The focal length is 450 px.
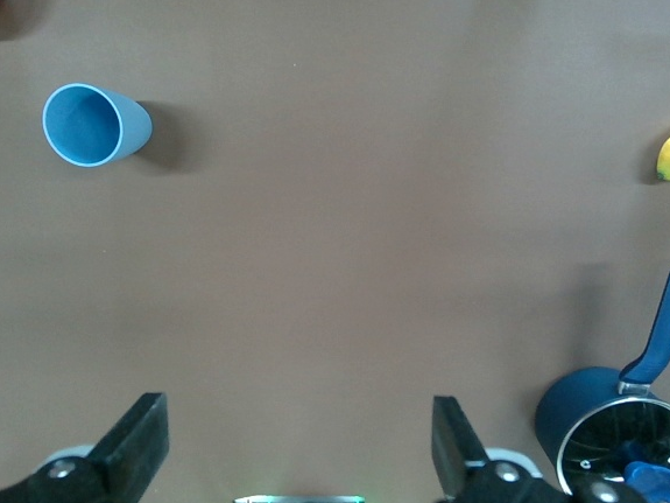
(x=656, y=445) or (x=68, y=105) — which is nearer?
(x=68, y=105)

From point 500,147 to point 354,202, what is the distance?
187 millimetres

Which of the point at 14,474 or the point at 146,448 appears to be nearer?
the point at 146,448

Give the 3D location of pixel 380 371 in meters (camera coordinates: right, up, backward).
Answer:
(0.062, -0.164, -0.622)

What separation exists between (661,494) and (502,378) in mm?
203

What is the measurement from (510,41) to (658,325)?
0.36 metres

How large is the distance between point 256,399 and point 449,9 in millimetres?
552

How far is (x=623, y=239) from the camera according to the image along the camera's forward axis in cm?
56.7

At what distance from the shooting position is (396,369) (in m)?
0.62

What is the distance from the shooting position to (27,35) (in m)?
0.51

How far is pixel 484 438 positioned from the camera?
65.1 centimetres

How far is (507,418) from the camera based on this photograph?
0.64 m

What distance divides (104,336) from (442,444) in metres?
0.59

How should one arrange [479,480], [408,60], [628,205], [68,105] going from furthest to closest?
[628,205] → [408,60] → [68,105] → [479,480]

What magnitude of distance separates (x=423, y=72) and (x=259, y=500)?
0.64 metres

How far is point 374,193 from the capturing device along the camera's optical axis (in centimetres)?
55.4

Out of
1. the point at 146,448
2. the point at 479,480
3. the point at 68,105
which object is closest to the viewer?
the point at 479,480

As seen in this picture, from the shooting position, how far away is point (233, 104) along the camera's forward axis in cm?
52.8

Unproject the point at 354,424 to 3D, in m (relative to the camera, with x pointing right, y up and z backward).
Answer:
(0.028, -0.245, -0.645)

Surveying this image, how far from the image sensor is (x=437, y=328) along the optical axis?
1.979 feet

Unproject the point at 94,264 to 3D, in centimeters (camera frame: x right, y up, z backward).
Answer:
(-31.3, -1.7, -58.4)

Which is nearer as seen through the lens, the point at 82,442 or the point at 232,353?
the point at 232,353

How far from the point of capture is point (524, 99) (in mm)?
523
